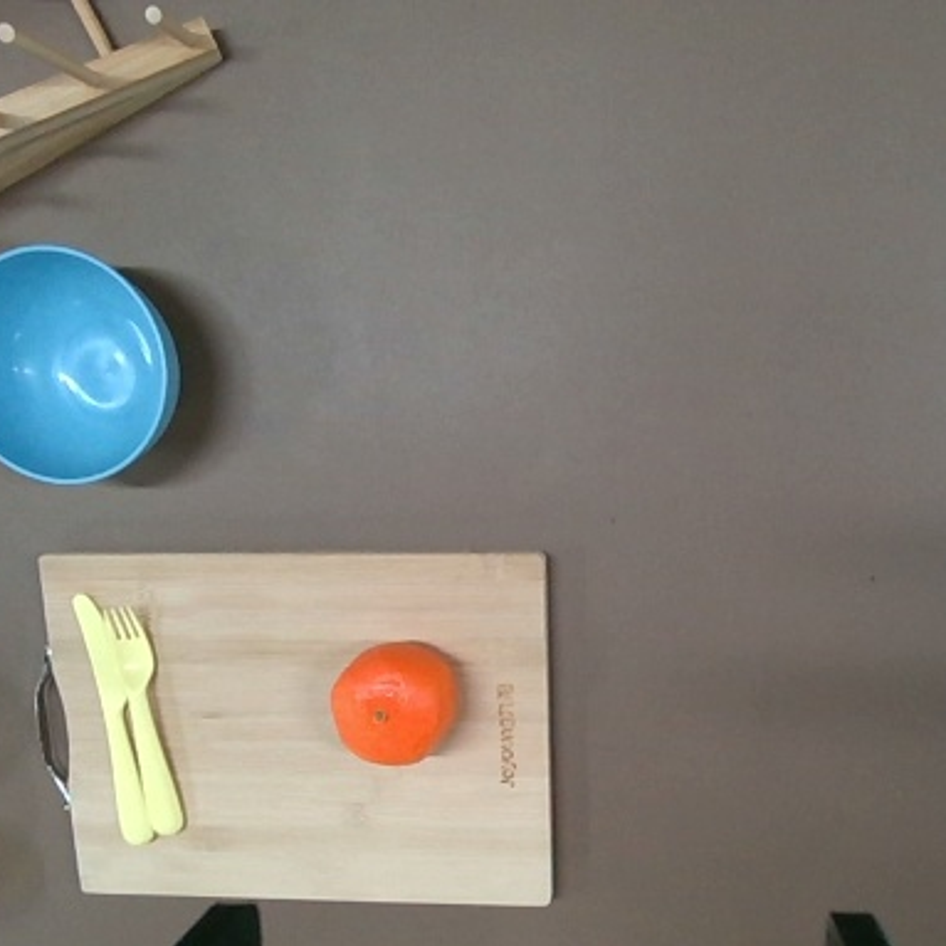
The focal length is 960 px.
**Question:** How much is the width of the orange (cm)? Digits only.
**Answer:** 7.4

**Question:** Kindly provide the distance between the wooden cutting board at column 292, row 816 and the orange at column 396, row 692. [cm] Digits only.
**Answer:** 14.9

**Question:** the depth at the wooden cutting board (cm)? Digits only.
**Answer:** 64.2

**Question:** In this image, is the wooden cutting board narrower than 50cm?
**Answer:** yes

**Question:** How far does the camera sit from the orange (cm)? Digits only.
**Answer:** 56.2

